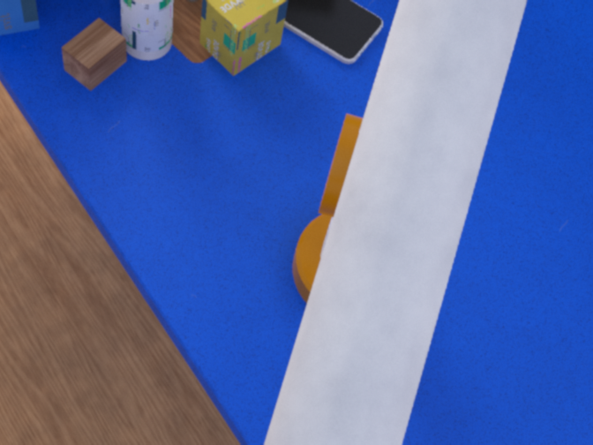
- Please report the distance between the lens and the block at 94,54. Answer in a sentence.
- The block at 94,54 lies at roughly 108.9 cm from the camera.
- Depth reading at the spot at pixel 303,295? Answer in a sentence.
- Measured from the camera, the spot at pixel 303,295 is 102.3 cm away.
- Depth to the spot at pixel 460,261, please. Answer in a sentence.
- The camera is separated from the spot at pixel 460,261 by 107.4 cm.
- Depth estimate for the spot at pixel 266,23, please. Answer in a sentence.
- The spot at pixel 266,23 has a depth from the camera of 111.0 cm.
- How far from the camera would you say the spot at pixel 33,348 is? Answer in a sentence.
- From the viewpoint of this photo, the spot at pixel 33,348 is 172.6 cm away.
